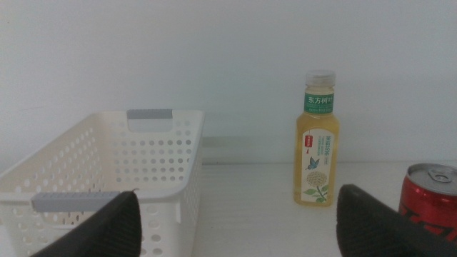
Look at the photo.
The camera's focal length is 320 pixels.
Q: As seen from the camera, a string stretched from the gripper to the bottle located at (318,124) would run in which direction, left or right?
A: Right.
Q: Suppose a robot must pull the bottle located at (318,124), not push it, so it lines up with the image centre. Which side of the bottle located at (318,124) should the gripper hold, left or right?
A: Left.
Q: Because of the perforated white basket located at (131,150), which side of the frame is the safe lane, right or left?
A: Right.
